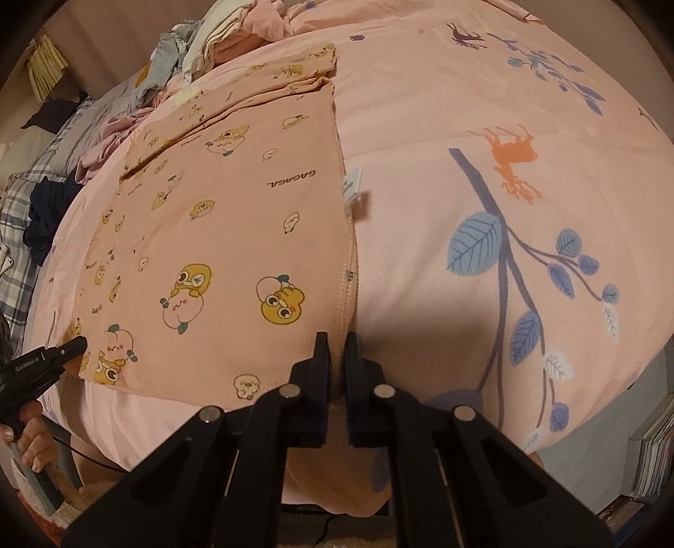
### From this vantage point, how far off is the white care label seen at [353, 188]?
5.5 inches

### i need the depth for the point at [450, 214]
5.0 inches

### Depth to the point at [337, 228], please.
5.3 inches

